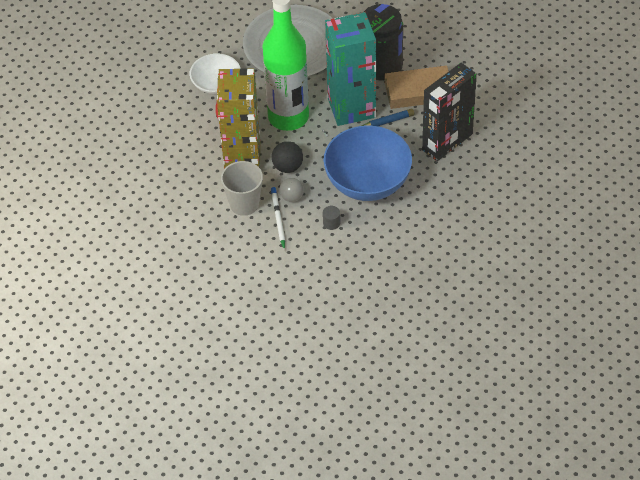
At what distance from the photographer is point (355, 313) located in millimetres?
2968

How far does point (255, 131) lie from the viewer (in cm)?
306.6

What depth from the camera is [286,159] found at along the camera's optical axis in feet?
10.211

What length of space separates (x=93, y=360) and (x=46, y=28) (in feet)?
2.548

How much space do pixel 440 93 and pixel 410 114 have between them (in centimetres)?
18.4

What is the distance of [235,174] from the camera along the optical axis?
309.0 cm

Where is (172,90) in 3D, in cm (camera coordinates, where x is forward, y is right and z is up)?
(328.1, -27.5, 27.9)

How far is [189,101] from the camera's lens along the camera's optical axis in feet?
10.707

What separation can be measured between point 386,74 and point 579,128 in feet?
1.208

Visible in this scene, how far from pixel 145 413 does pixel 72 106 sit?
27.11 inches

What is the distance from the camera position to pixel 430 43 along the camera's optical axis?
333.6cm

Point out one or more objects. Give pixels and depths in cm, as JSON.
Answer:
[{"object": "ball", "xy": [291, 189], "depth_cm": 308.3}, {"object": "cup", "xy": [242, 186], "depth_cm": 311.4}]

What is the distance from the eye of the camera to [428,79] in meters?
3.246

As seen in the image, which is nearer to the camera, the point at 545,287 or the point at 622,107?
the point at 545,287

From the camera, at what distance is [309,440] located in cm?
282.2

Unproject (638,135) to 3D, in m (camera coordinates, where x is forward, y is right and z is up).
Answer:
(3.186, 0.577, 0.189)
